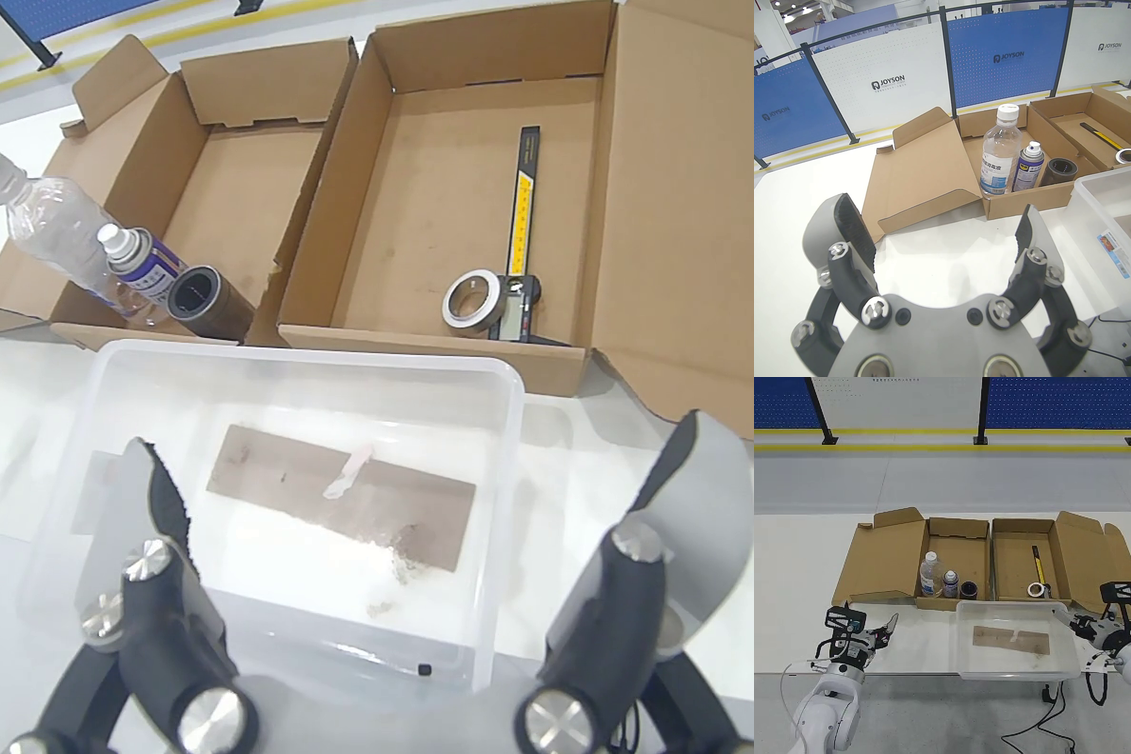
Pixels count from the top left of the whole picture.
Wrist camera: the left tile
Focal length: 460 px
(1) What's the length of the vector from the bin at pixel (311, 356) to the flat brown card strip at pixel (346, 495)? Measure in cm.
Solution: 11.1
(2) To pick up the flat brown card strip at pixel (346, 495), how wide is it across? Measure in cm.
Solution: 5.8
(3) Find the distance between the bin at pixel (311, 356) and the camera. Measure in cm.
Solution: 28.7
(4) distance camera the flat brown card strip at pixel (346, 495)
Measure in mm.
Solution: 341
